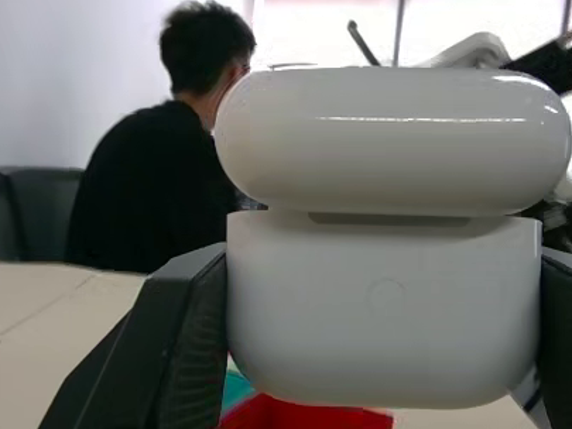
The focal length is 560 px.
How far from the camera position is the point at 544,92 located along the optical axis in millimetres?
79

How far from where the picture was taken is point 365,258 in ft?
0.282

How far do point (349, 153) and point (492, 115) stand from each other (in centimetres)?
2.1

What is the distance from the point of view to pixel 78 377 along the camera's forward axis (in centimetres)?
6.8

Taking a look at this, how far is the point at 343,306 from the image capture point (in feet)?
0.280

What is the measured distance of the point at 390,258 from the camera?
0.280 feet

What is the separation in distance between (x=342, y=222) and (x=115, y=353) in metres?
0.039

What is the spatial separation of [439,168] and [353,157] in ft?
0.040

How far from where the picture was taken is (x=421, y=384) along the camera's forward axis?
82 mm

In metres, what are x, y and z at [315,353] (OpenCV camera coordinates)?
(0.005, 0.021, 0.085)

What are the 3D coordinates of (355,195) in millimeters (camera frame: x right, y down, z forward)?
(10, -3, 81)

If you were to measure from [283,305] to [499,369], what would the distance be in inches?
1.35

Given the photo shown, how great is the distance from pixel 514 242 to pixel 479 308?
0.012 m

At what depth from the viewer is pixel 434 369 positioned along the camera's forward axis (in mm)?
81

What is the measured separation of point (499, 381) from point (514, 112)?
1.58 inches

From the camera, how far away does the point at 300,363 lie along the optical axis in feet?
0.281

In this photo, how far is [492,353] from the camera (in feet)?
0.264

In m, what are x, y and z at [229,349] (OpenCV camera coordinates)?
(-0.009, 0.023, 0.094)
